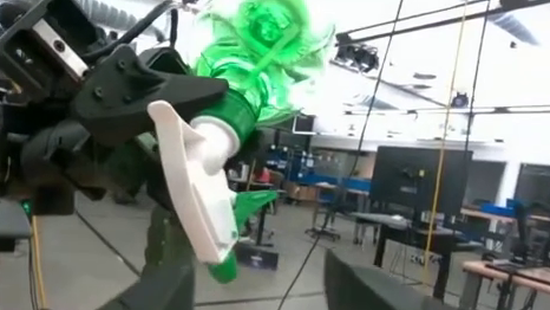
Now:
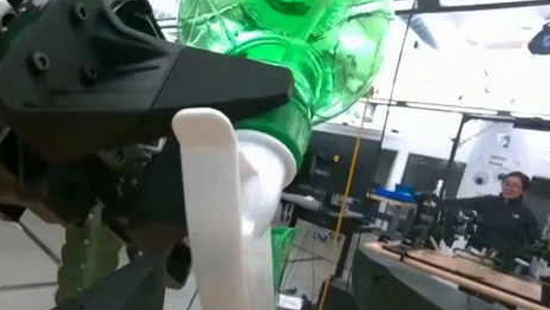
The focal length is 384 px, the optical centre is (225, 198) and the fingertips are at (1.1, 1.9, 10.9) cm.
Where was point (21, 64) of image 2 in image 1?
[89, 94]
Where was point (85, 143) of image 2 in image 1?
[123, 134]
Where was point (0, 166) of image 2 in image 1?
[86, 156]
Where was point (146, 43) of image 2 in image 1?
[155, 76]
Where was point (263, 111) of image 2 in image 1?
[213, 105]
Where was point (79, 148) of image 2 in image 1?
[121, 138]
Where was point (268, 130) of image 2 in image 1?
[217, 116]
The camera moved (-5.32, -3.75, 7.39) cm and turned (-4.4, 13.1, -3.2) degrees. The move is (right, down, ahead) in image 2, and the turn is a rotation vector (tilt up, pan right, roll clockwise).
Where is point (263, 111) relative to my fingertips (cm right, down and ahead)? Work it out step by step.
Same point in image 1: (213, 105)
Lens distortion: small
Corrected for the turn = (213, 105) rotated by (4.4, -13.1, 3.2) degrees = (128, 66)
Disparity in x = 128 - 263 = -135 px
Pixels from centre = 128 - 225 = -97 px
Depth = (focal length * move right - pixels from centre * move ahead) / disparity = (384 * (-5.32) - (-97) * 7.39) / (-135) = (-2042.88 - (-716.83)) / (-135) = -1326.05 / (-135) = 9.8 cm
Right of the camera = (x - centre x) * depth / focal length = (263 - 225) * 9.8 / 384 = 1.0 cm
Down from the camera = (y - centre y) * depth / focal length = (111 - 198) * 9.8 / 384 = -2.2 cm
From the fingertips = (right, down, depth) - fingertips = (1.0, -2.2, 9.8) - (1.1, 1.9, 10.9) = (-0.1, -4.1, -1.1) cm
Between the fingers? no
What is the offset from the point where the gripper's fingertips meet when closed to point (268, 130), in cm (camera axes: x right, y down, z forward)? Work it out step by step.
Same point in image 1: (217, 116)
Lens distortion: small
Corrected for the turn = (217, 116) rotated by (4.4, -13.1, 3.2) degrees = (132, 79)
Disparity in x = 132 - 268 = -136 px
Pixels from centre = 132 - 225 = -93 px
Depth = (focal length * move right - pixels from centre * move ahead) / disparity = (384 * (-5.32) - (-93) * 7.39) / (-136) = (-2042.88 - (-687.27)) / (-136) = -1355.61 / (-136) = 10.0 cm
Right of the camera = (x - centre x) * depth / focal length = (268 - 225) * 10.0 / 384 = 1.1 cm
Down from the camera = (y - centre y) * depth / focal length = (130 - 198) * 10.0 / 384 = -1.8 cm
From the fingertips = (right, down, depth) - fingertips = (1.1, -1.8, 10.0) - (1.1, 1.9, 10.9) = (0.0, -3.7, -0.9) cm
Between the fingers? no
